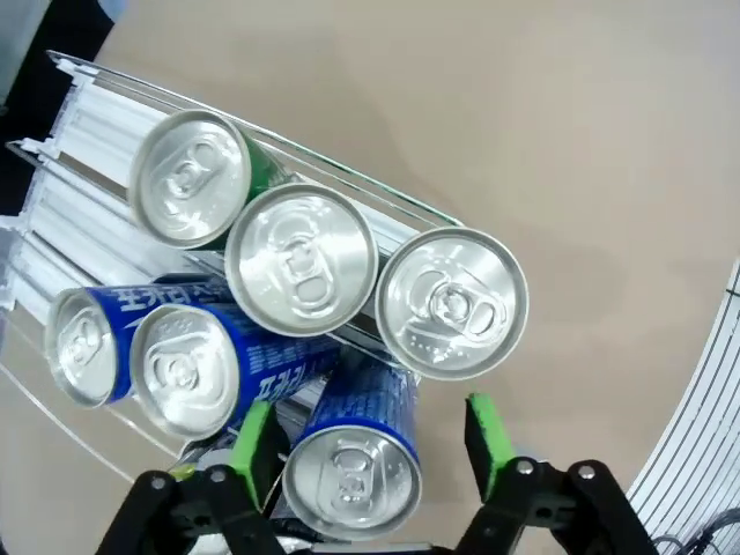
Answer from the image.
[INFO] range the spot at pixel (x=60, y=250) to the blue-and-white can near (x=347, y=481): 12.2 in
[INFO] estimated depth of the blue-and-white can near (x=347, y=481): 5.6 in
[INFO] Distance (the spot at pixel (x=93, y=464), the spot at pixel (x=694, y=390)): 26.9 in
[INFO] camera-to-spot at pixel (x=93, y=464) distance: 11.9 in
